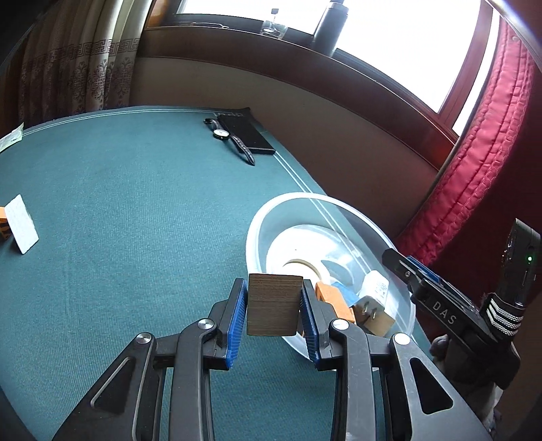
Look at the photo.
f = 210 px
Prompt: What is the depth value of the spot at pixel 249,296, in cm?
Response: Approximately 10.8 cm.

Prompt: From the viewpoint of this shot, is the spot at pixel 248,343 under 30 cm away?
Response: Yes.

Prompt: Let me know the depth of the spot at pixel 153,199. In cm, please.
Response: 21.7 cm.

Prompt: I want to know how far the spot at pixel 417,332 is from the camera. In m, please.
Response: Looks like 0.216 m.

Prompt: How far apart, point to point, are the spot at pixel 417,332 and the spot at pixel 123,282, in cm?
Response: 36.0 cm

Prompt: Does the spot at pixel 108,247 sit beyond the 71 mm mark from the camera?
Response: Yes.

